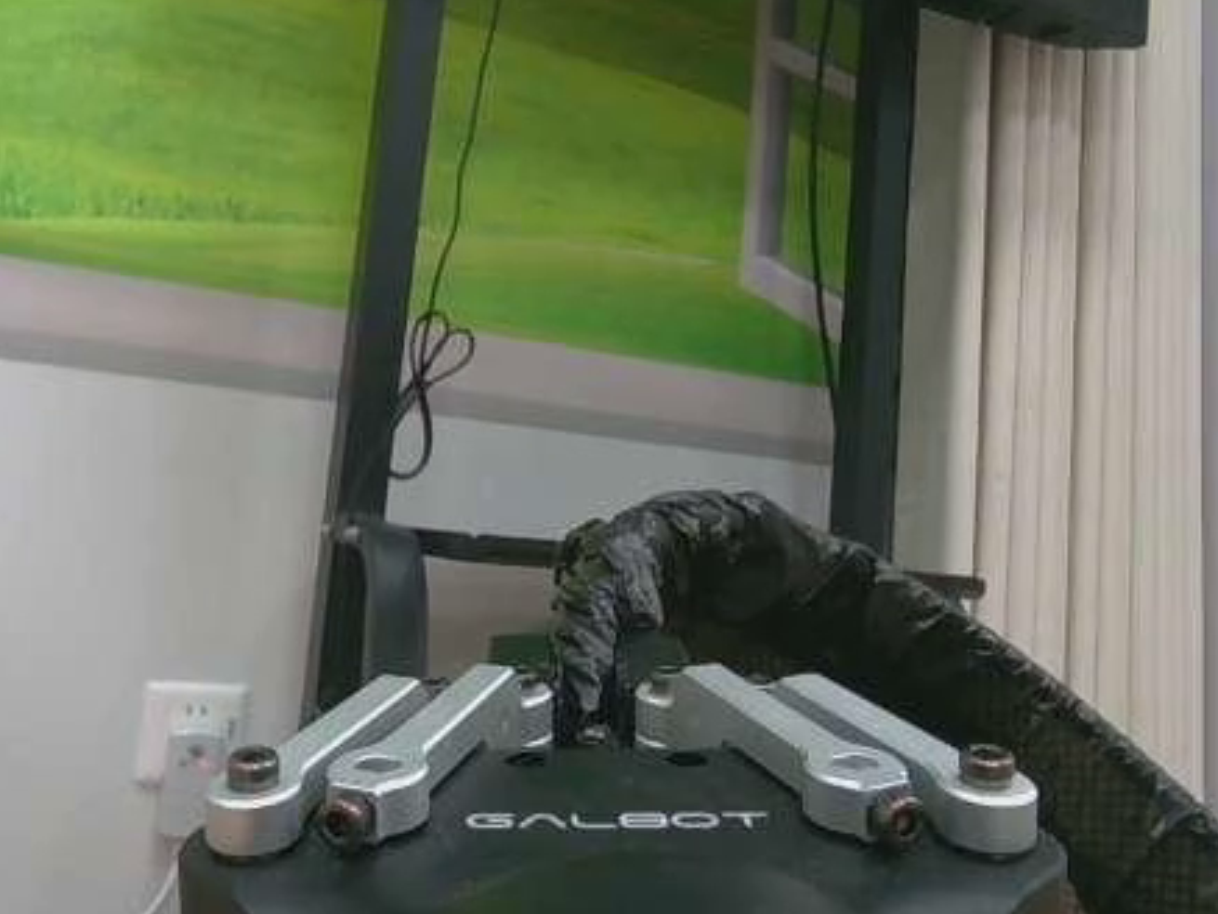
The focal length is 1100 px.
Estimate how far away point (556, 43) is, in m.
1.113
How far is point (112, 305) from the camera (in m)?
0.931
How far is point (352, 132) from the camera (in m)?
1.022
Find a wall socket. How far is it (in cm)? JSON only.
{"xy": [176, 706], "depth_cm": 92.3}
